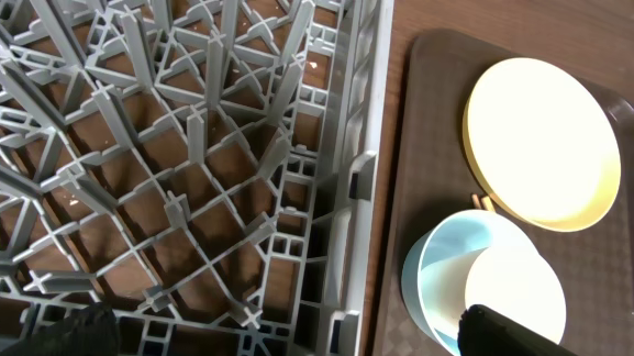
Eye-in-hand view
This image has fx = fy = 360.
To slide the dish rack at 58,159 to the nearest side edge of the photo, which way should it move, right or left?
Left.
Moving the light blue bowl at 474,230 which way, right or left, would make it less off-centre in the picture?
Left.
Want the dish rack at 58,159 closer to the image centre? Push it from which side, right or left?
Left.
